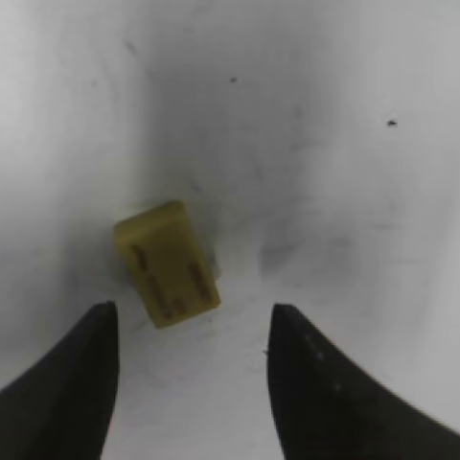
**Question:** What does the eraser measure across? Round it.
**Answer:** 2 centimeters

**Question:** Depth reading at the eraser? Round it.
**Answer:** 14 centimeters

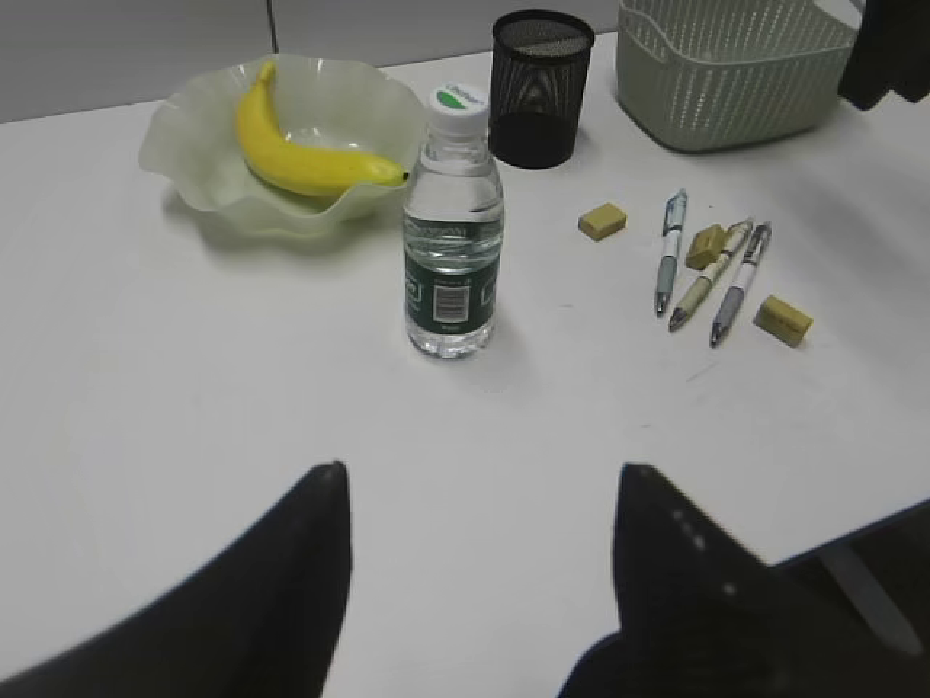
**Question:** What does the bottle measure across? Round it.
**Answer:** 5 centimeters

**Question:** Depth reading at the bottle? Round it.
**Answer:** 38 centimeters

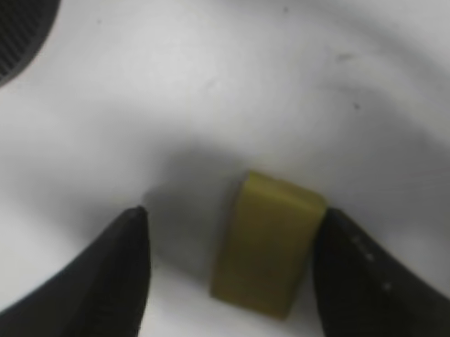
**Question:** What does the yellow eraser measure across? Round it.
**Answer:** 2 centimeters

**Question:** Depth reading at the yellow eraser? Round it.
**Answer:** 12 centimeters

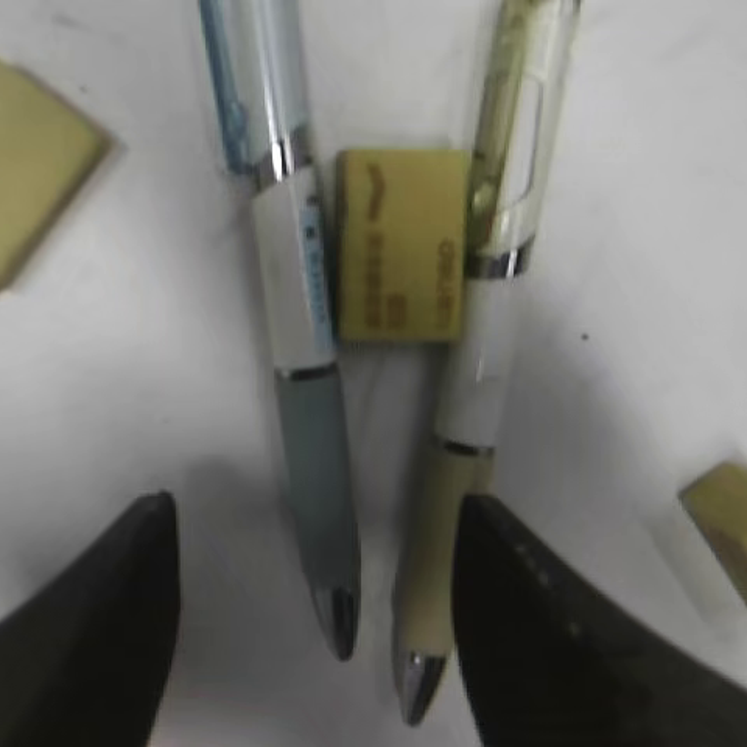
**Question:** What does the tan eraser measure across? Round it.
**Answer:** 2 centimeters

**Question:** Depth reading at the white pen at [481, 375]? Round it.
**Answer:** 14 centimeters

